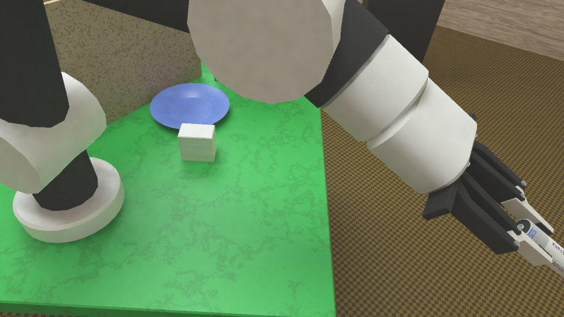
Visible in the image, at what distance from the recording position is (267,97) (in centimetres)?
26.9

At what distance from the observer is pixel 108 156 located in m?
0.599

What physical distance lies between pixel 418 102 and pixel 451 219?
1.669 m

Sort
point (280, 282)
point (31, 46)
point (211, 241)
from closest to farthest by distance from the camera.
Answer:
1. point (31, 46)
2. point (280, 282)
3. point (211, 241)

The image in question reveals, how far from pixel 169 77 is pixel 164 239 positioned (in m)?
0.351

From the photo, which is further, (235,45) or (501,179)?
(501,179)

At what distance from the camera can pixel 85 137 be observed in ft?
1.446

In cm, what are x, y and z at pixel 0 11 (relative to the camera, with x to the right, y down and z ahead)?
(-22.6, -11.8, 29.7)

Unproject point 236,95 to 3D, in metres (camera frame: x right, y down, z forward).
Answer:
(-0.091, -0.126, 0.744)

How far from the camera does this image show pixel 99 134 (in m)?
0.474

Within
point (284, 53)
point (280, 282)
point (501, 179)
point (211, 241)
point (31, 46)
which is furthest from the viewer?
point (211, 241)

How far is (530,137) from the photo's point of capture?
2.240 metres

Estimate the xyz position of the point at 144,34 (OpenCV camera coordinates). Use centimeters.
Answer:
(-23.3, -21.1, 62.6)

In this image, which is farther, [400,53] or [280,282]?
[280,282]

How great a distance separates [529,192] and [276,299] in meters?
1.945

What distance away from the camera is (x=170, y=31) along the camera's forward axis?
2.184ft

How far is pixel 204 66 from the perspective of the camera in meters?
0.815

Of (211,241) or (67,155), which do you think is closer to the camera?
(67,155)

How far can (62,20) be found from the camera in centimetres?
51.2

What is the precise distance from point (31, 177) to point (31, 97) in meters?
0.090

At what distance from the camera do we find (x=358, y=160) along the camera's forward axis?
6.535 ft

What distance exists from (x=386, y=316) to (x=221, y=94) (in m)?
1.108

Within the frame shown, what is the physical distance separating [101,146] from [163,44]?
0.212 m
